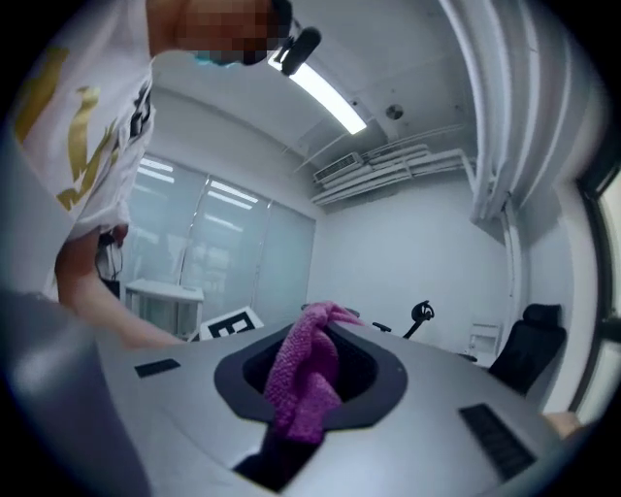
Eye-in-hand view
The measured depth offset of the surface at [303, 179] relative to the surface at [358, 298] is 0.7 meters.
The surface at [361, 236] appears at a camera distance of 2.5 meters.
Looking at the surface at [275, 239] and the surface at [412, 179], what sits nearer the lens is the surface at [412, 179].
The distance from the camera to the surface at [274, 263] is 2.4 meters.
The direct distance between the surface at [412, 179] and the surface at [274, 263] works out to 2.6 meters.
